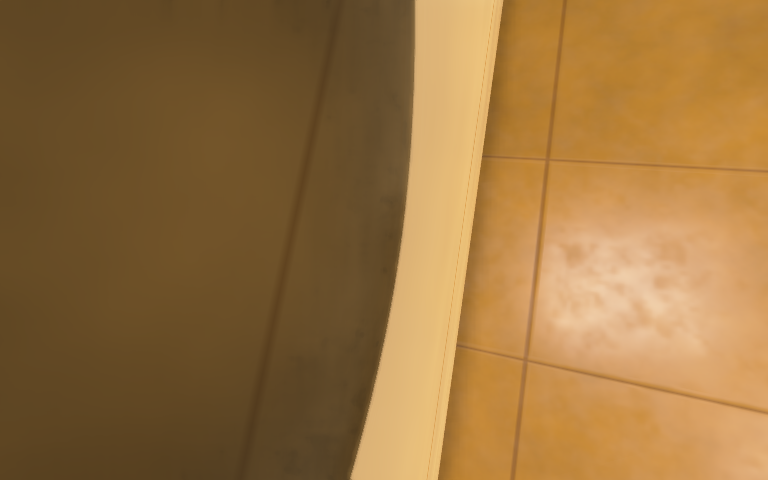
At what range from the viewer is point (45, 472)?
0.06 metres

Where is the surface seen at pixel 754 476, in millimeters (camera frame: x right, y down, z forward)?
(490, 313, 411)

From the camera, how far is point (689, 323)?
0.45 m

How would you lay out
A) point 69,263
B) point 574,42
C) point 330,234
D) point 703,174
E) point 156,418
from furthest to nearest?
point 574,42 > point 703,174 > point 330,234 > point 156,418 > point 69,263

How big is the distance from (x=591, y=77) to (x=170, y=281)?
69.2cm

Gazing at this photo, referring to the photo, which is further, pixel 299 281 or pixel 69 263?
pixel 299 281

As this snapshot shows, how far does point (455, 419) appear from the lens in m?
0.51

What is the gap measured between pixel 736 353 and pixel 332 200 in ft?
2.02

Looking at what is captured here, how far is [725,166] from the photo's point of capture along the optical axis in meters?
0.47

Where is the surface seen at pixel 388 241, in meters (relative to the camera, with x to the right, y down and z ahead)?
(0.004, 0.001, 0.287)

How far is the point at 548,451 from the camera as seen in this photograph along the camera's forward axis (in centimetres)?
47.2

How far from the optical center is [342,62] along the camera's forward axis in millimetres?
157

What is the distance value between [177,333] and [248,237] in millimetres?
36

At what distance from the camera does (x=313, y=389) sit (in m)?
0.17

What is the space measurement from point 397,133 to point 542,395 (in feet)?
1.52

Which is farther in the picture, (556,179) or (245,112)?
(556,179)

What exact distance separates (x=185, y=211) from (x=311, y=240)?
0.07m

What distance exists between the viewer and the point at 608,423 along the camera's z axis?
459 mm

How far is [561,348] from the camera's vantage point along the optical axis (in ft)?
1.61

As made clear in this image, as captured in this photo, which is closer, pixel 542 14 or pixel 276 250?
pixel 276 250

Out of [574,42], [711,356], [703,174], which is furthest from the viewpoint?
[574,42]

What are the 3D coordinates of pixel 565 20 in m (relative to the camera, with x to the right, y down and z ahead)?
(0.335, -0.405, 0.572)

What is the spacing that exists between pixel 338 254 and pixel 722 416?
59.9cm
